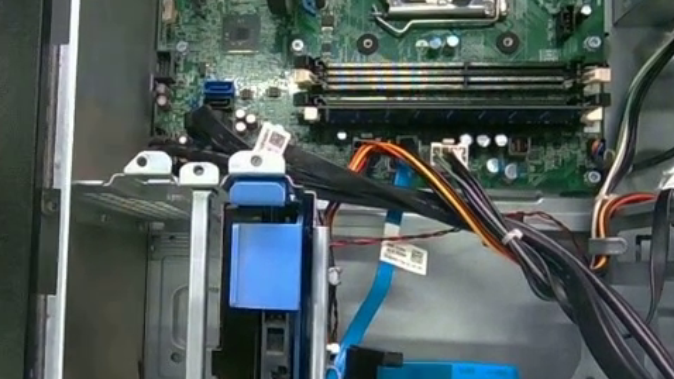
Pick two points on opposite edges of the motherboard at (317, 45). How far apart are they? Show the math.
Actual size ≈ 24.4 cm
Edges: (158, 45), (605, 45)
Size in pixels = 605 − 158 = 447 px
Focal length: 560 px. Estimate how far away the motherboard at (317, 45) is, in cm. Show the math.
Distance = focal length × actual size / size in pixels = 560 × 24.4 / 447 = 30.6 cm
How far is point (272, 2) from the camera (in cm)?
28.0
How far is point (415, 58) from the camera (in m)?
0.31
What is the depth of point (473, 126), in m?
0.29
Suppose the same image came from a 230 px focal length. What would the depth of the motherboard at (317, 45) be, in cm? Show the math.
Distance = focal length × actual size / size in pixels = 230 × 24.4 / 447 = 12.6 cm
